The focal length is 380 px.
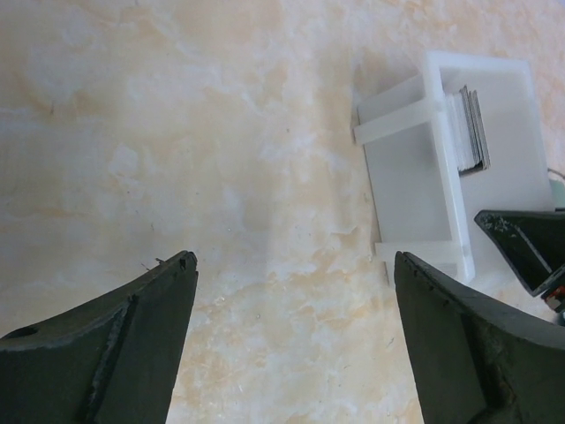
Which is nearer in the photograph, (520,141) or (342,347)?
(342,347)

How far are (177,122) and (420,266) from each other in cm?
15.8

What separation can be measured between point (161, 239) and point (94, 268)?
0.117 ft

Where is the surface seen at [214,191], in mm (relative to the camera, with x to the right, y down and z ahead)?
(-41, -12, 230)

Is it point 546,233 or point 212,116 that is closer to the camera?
point 212,116

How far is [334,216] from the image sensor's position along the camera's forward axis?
27.7 centimetres

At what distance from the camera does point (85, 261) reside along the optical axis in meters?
0.191

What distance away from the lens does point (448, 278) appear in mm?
119

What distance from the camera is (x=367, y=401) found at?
27.9cm

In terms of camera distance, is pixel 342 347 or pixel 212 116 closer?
pixel 212 116

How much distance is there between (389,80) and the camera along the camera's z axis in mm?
320

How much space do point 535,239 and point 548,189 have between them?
42 mm

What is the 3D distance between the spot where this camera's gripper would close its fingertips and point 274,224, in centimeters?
10.2

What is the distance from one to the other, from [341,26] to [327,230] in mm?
161

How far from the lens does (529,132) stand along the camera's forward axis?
0.950 feet

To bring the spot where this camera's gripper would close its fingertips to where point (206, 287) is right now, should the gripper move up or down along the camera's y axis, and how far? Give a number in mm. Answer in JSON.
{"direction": "down", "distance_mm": 24}

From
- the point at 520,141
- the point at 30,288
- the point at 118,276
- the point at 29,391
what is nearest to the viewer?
the point at 29,391

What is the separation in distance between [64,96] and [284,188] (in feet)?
0.442

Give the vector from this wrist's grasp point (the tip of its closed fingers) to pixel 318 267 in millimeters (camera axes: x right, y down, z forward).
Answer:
(20, 19, 116)

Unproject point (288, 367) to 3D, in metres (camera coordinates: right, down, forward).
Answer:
(0.004, 0.100, 0.246)

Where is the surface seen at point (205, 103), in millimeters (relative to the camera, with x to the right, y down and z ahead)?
(-47, -65, 231)

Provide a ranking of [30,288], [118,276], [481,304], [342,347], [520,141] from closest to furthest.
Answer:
[481,304], [30,288], [118,276], [342,347], [520,141]

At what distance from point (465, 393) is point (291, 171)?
0.192 m

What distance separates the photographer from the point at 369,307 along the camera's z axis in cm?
28.7

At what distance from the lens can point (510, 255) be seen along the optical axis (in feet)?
0.984

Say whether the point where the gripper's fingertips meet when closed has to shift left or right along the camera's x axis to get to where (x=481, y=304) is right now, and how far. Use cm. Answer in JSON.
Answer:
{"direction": "right", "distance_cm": 4.8}

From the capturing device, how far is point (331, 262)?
27.2 cm
